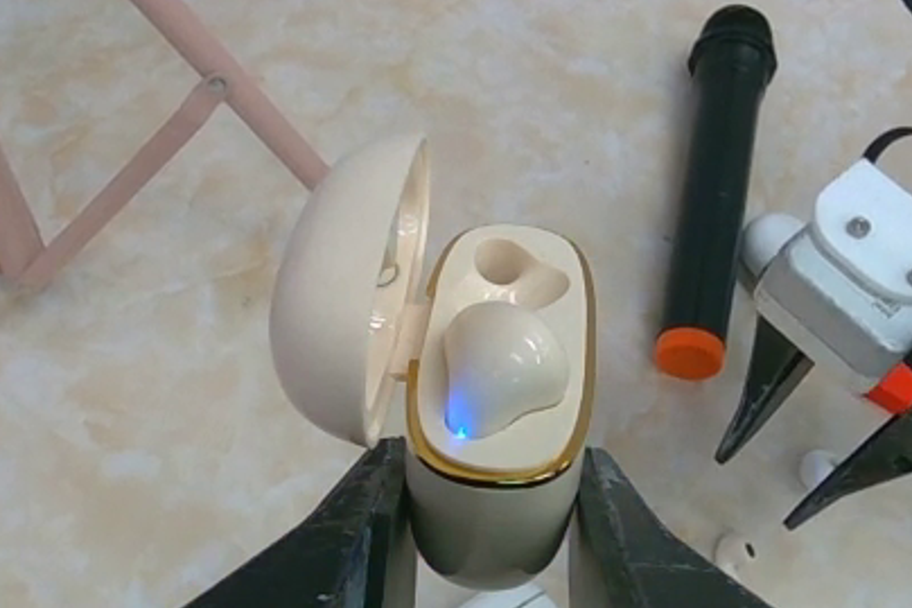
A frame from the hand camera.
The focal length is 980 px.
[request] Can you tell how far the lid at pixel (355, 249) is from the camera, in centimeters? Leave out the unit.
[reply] 11
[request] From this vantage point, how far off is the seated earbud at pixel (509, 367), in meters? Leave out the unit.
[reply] 0.11
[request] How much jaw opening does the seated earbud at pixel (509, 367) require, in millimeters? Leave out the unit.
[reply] 14
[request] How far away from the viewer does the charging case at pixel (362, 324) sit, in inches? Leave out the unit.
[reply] 4
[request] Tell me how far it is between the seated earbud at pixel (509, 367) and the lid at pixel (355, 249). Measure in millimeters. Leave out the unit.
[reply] 22
